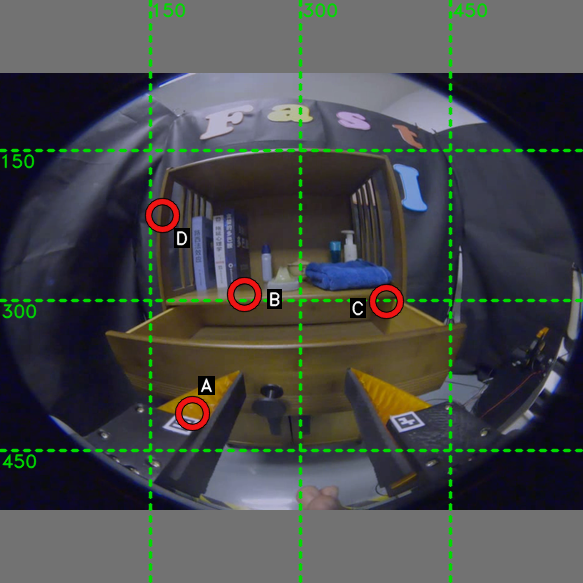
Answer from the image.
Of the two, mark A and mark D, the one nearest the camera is mark A.
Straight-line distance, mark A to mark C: 44.4 cm.
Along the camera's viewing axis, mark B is 43.7 cm out.
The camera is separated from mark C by 42.3 cm.
